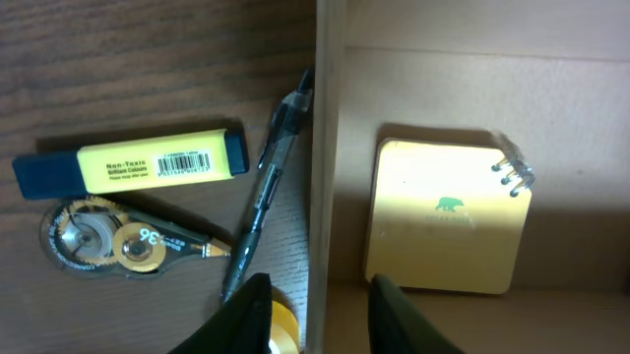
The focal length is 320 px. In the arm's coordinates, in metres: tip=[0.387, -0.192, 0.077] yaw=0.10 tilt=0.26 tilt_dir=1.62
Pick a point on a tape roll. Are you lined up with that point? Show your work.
Tape roll: pixel (285, 325)
Spot straight below the gripper: (315, 290)
Error right in the picture: about -0.015 m
Error up in the picture: about -0.068 m
Picture right, in the arm's axes = (cos(yaw), sin(yaw)) = (cos(0.10), sin(0.10)) = (0.995, 0.100)
Picture up, in the arm's axes = (-sin(yaw), cos(yaw)) = (-0.100, 0.995)
Move = error right * picture right + error up * picture up = -0.015 * (0.995, 0.100) + (-0.068) * (-0.100, 0.995) = (-0.008, -0.069) m
New position = tip + move = (0.387, -0.192) + (-0.008, -0.069) = (0.379, -0.261) m
Length of the move = sqrt((-0.008)^2 + (-0.069)^2) = 0.069 m
Lined up (within 0.02 m)? 0.069 >= 0.02, so no
